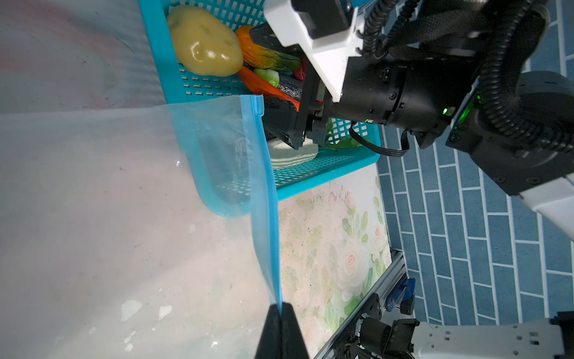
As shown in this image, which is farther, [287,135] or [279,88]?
[279,88]

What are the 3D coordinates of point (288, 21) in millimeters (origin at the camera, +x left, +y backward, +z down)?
(-5, -105, -86)

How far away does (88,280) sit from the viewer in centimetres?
20.1

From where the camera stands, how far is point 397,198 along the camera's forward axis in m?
0.662

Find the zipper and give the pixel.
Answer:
(273, 192)

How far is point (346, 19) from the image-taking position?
0.111 m

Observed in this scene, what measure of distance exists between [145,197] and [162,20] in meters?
0.163

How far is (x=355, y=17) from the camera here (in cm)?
11.6

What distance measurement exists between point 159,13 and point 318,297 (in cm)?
45.1

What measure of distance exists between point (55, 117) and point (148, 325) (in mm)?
222

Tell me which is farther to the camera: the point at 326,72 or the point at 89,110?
the point at 89,110

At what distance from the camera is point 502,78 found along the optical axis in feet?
0.405

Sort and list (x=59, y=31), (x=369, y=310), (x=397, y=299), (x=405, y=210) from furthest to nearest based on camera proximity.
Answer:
(x=405, y=210) → (x=397, y=299) → (x=369, y=310) → (x=59, y=31)

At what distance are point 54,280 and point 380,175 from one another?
2.480ft

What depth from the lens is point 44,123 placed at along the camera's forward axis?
187 mm

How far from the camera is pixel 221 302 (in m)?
0.284

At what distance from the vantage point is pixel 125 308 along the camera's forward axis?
21.8cm

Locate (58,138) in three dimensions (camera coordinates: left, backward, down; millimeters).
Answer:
(212, -192, -52)
